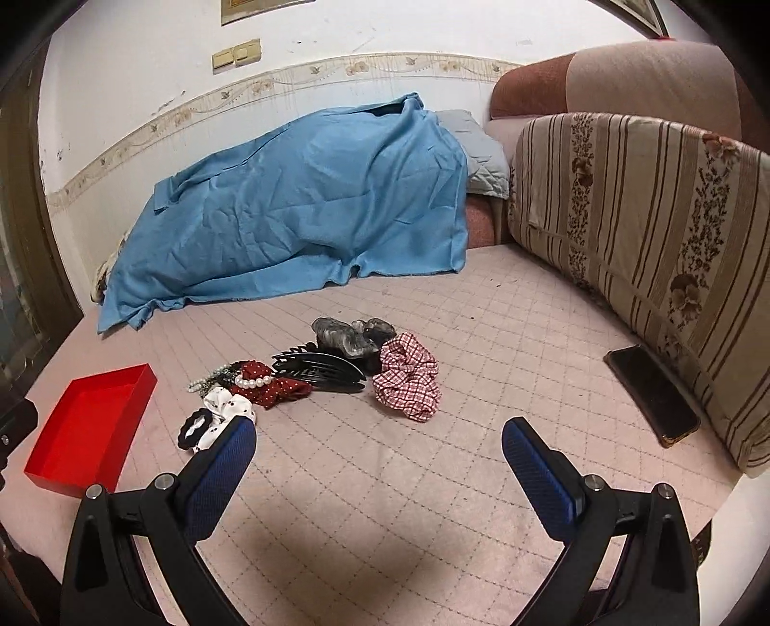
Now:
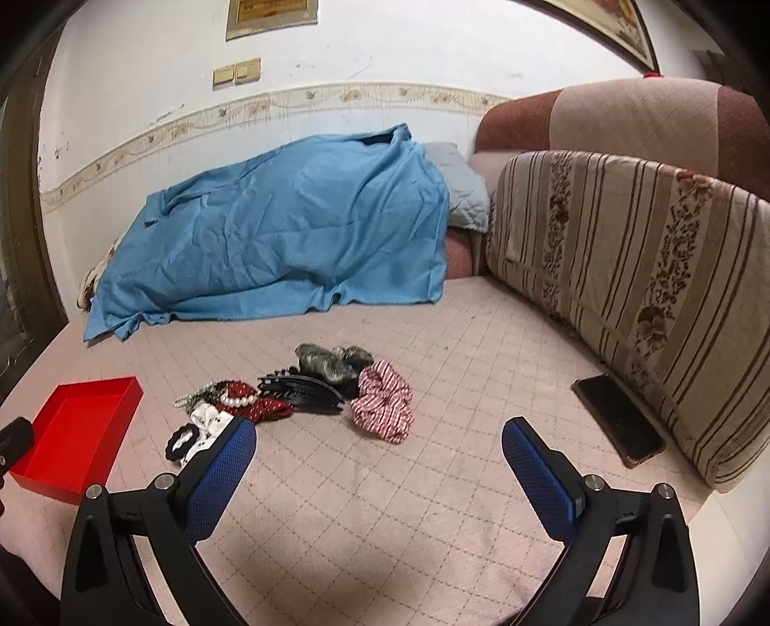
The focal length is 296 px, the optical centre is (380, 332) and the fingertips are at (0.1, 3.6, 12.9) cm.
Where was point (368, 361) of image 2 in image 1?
[390, 334]
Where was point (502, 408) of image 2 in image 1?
[533, 381]
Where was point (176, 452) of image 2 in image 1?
[189, 440]
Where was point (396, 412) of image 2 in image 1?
[422, 387]
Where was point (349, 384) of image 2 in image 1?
[370, 358]
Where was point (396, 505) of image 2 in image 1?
[423, 490]
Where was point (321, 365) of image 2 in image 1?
[339, 339]
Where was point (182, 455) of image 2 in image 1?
[194, 443]
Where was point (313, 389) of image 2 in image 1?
[332, 366]
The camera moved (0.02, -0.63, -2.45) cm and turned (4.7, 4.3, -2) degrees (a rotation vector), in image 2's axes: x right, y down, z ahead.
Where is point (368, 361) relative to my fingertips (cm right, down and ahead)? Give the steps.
Same point in image 1: (390, 334)
Lens distortion: small
Corrected for the turn = (390, 334) rotated by (-4.7, -4.3, 2) degrees = (367, 358)
Parallax in y = 358 − 361 = -3 px, too small to triangulate
Depth by eye ≈ 37.9 cm
Right of the camera = (x − centre x) × depth / focal length = (368 − 380) × 37.9 / 296 = -1.5 cm
Down from the camera = (y − centre y) × depth / focal length = (361 − 332) × 37.9 / 296 = 3.7 cm
From the fingertips = (right, down, depth) − fingertips = (-1.5, 3.7, 37.9) − (0.1, 3.6, 12.9) = (-1.6, 0.1, 25.0) cm
Is that point where the fingertips would close? no
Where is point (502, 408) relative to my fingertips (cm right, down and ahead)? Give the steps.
Same point in image 1: (533, 381)
Lens distortion: too large to triangulate
Depth by eye ≈ 33.2 cm
Right of the camera ≈ 14.9 cm
Down from the camera ≈ 9.3 cm
From the fingertips = (right, down, depth) − fingertips = (14.9, 9.3, 33.2) − (0.1, 3.6, 12.9) = (14.8, 5.7, 20.3) cm
Is that point where the fingertips would close? no
